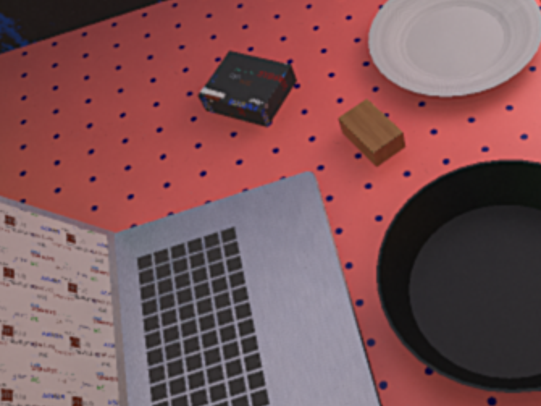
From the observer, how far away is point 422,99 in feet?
2.494

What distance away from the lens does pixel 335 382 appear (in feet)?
1.918

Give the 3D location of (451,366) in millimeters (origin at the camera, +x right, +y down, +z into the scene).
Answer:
(160, 145, 555)

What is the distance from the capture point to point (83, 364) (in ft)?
2.066

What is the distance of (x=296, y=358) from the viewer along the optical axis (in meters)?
0.610

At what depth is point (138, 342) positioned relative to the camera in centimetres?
67.1

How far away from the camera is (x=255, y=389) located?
605mm

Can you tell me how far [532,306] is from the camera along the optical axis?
1.892 feet

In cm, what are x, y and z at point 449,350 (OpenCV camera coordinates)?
(16.5, 13.5, 57.7)

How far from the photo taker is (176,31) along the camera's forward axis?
3.111 feet

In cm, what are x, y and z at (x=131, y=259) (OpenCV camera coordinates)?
(-14.8, 6.3, 73.3)

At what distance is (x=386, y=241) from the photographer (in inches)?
24.28
